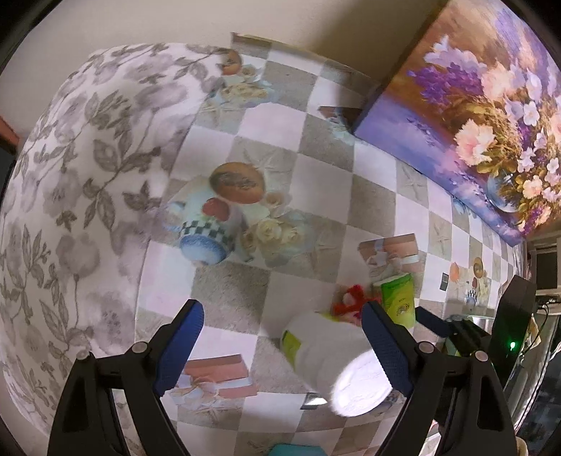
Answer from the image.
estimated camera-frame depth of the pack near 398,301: 19.9 centimeters
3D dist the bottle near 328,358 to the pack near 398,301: 13.3 centimeters
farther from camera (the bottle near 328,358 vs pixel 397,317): pixel 397,317
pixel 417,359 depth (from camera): 5.9 centimeters
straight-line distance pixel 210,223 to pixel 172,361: 13.8 centimeters
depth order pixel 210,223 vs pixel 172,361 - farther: pixel 210,223
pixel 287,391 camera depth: 17.9 centimeters
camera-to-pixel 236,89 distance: 22.3 centimeters
